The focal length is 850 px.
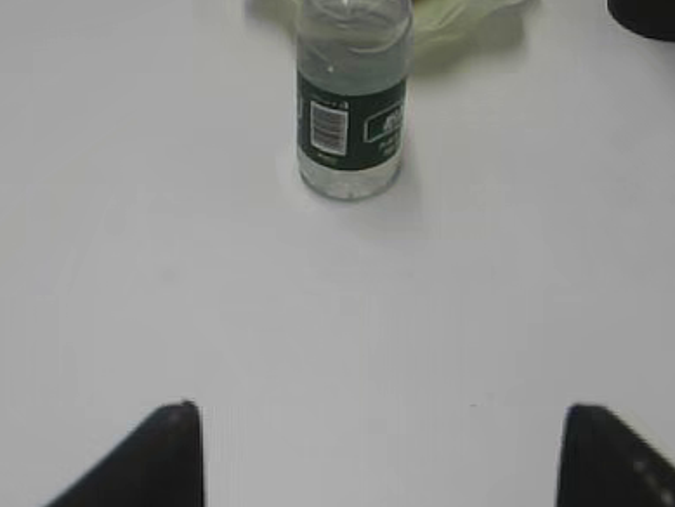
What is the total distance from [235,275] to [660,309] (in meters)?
0.212

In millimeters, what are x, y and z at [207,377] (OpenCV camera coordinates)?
(-59, 56, 391)

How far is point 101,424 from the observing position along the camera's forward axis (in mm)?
374

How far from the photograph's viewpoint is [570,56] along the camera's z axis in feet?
1.856

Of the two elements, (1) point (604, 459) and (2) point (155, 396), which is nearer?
(1) point (604, 459)

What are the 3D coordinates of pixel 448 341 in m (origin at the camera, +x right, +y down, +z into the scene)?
(0.053, 0.042, 0.406)

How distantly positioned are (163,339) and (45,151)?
0.154 meters

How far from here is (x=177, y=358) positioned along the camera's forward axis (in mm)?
397

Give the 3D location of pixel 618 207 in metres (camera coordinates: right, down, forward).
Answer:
(0.155, -0.025, 0.468)

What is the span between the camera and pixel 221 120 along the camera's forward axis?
1.679ft

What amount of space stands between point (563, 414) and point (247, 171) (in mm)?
217

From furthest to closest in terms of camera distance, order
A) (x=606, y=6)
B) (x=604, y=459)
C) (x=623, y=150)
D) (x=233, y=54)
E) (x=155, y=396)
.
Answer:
(x=606, y=6)
(x=233, y=54)
(x=623, y=150)
(x=155, y=396)
(x=604, y=459)

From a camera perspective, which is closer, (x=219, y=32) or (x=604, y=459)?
(x=604, y=459)

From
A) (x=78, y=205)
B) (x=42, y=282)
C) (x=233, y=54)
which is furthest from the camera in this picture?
(x=233, y=54)

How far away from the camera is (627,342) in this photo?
40.7 cm

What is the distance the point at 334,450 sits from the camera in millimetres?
367

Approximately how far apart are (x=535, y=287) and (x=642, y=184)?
107 millimetres

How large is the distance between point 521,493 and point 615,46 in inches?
13.56

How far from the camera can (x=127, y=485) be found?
0.094m

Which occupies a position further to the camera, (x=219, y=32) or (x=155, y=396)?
(x=219, y=32)

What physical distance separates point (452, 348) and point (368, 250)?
0.072 m

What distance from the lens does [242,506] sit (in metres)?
0.350

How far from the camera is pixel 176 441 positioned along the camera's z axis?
0.105 meters
